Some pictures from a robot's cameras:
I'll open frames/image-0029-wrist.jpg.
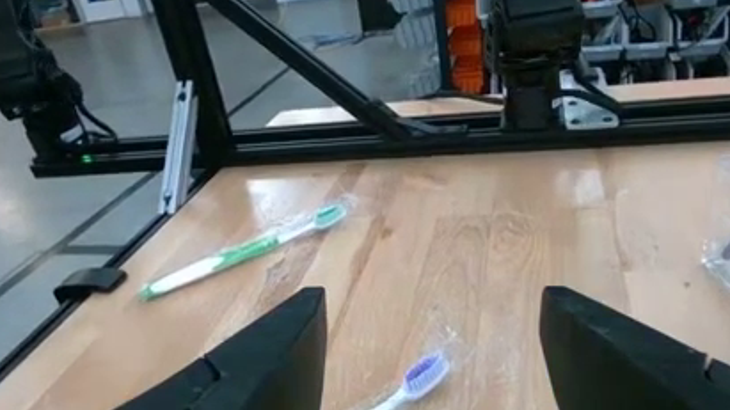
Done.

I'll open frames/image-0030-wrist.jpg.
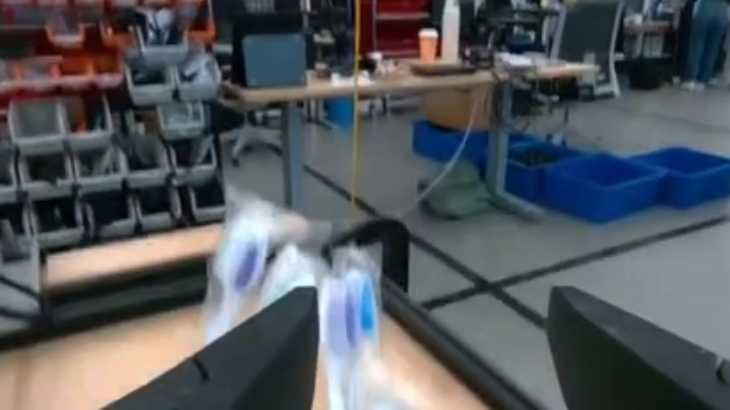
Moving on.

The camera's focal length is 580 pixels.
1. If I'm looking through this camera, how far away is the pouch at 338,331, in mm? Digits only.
240
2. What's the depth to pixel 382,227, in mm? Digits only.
627
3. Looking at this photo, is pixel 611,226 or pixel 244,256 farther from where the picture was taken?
pixel 611,226
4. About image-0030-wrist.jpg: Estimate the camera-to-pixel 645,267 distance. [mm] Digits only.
2478
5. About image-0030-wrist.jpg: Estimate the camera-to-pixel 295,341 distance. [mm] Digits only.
86
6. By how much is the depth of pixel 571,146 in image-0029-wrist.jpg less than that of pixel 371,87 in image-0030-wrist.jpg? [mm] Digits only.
1638
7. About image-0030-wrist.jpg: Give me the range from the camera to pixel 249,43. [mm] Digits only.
2060
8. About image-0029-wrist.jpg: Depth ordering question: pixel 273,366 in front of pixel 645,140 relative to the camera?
Yep.
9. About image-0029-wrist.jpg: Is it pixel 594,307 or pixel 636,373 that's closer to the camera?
pixel 636,373
